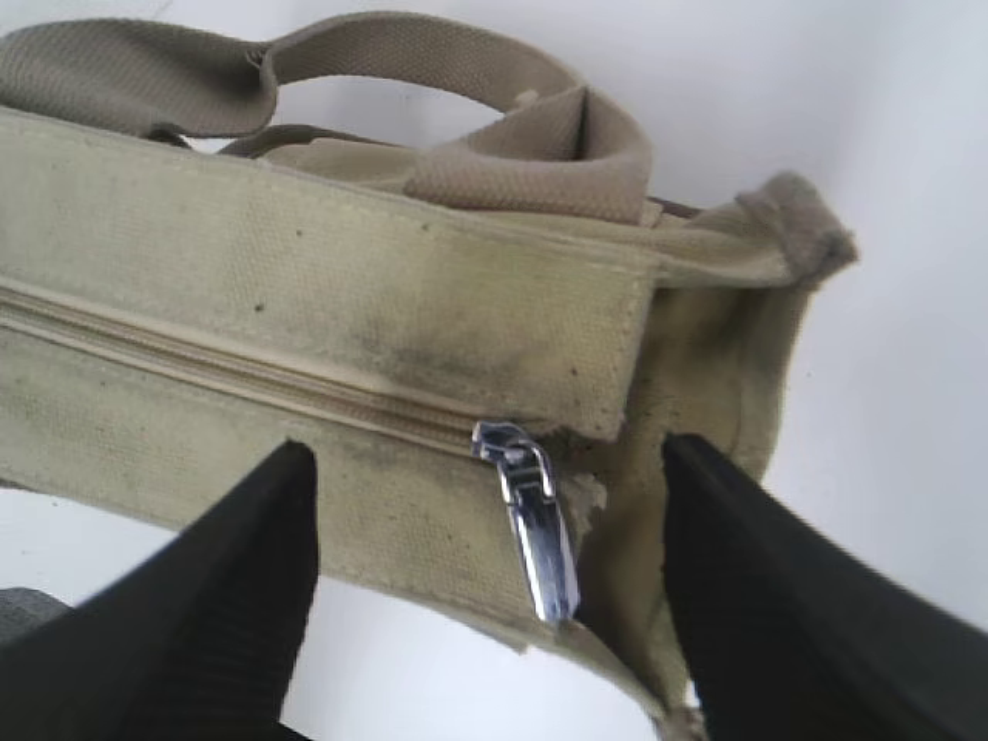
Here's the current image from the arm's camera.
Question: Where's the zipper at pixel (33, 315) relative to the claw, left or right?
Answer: Confirmed: left.

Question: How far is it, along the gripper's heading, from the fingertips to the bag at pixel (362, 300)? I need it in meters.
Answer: 0.046 m.

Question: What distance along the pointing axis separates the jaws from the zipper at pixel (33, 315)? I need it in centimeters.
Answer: Close to 6.6 cm.

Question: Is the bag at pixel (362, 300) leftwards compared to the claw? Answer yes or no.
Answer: Yes

